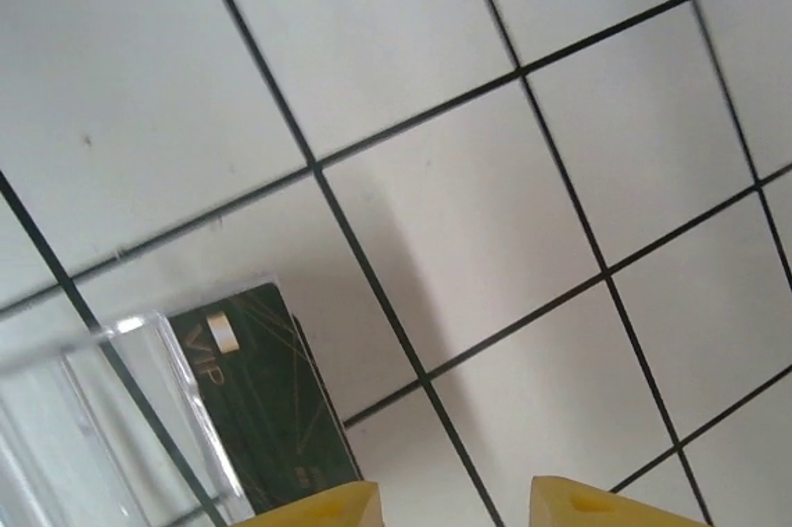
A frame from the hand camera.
Along the approach vector, what's the offset from the TCP to the dark credit card at (257, 397) (cm)?
Estimated 6.7 cm.
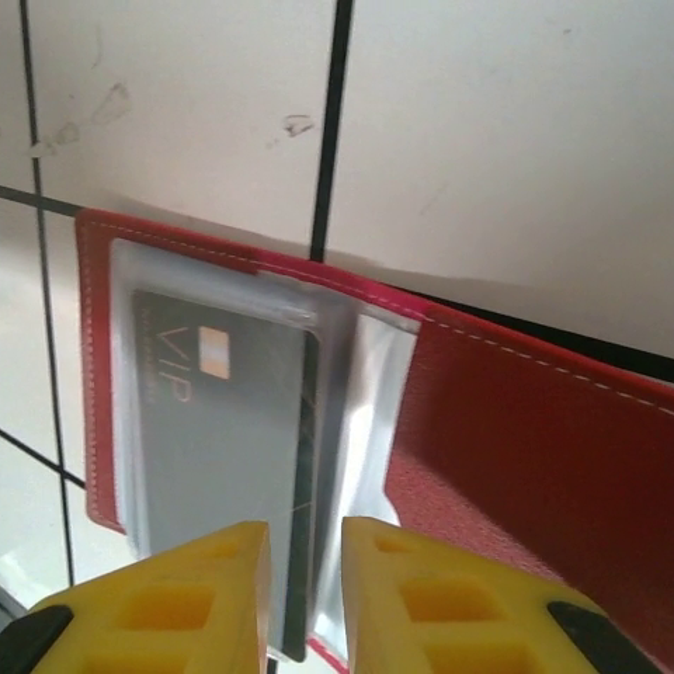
Along the approach vector, what's the offset from the TCP to the credit card at (209, 435) (cm)?
Estimated 4.2 cm.
